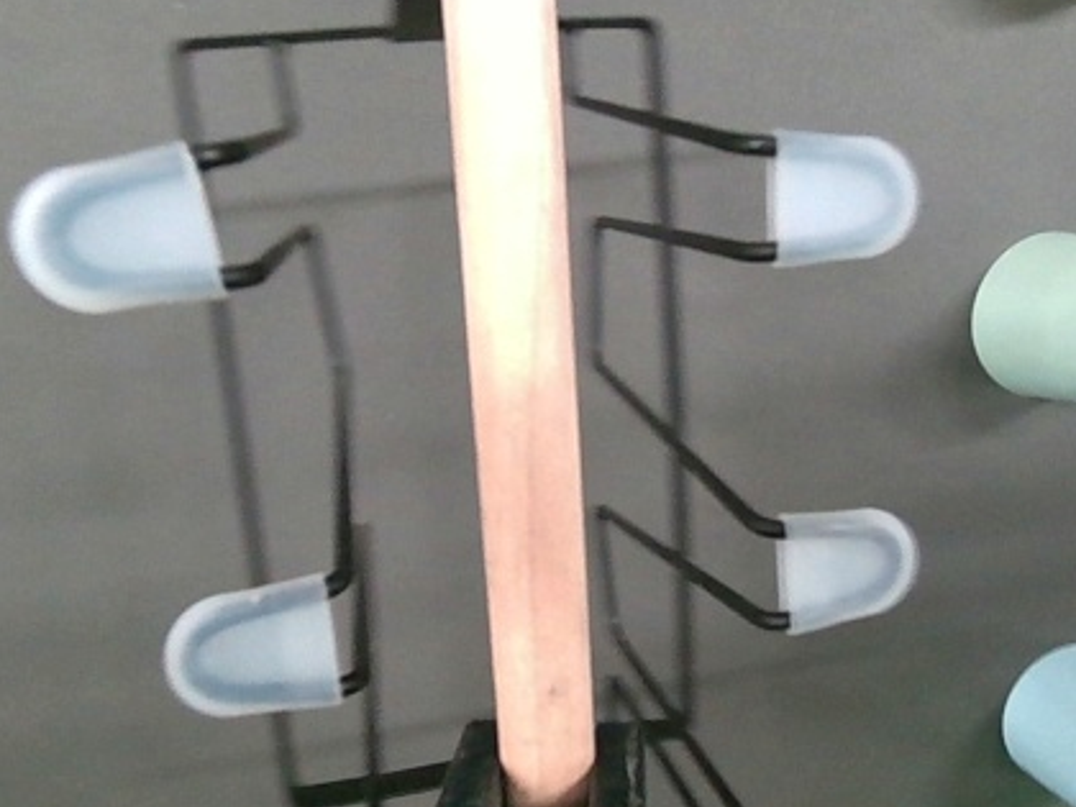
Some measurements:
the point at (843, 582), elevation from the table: 10.8 inches.
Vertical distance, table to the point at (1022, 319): 1.4 inches.
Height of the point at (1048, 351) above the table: 2.1 inches.
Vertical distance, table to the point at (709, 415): 0.0 inches.
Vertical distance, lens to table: 16.9 inches.
